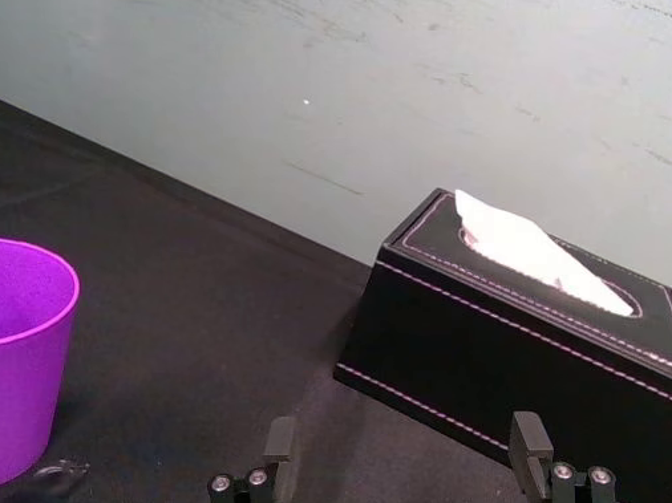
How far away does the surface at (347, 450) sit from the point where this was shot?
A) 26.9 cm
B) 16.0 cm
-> A
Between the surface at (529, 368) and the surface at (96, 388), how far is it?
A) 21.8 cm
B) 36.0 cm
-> A
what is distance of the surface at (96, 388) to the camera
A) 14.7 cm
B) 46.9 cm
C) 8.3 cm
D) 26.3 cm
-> D
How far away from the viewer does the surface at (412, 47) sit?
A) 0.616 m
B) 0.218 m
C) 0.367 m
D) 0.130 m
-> A
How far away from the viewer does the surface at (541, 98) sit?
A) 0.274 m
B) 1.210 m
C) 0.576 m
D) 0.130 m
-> C
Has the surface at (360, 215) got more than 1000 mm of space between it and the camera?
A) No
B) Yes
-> A
